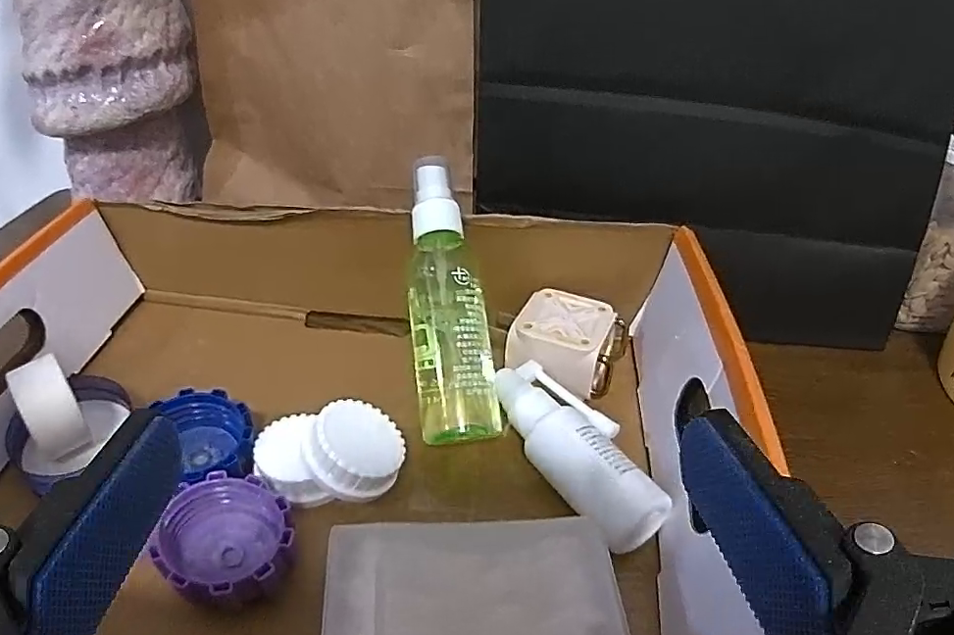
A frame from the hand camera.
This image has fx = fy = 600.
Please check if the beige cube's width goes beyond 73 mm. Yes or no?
no
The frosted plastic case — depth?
Measured from the camera, the frosted plastic case is 139 mm away.
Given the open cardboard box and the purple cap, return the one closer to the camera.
Between the open cardboard box and the purple cap, the one that comes first in depth is the purple cap.
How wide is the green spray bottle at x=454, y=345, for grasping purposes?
The green spray bottle at x=454, y=345 has a width of 31 mm.
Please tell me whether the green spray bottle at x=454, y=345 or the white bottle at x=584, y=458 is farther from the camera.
Measured from the camera, the farther of the green spray bottle at x=454, y=345 and the white bottle at x=584, y=458 is the green spray bottle.
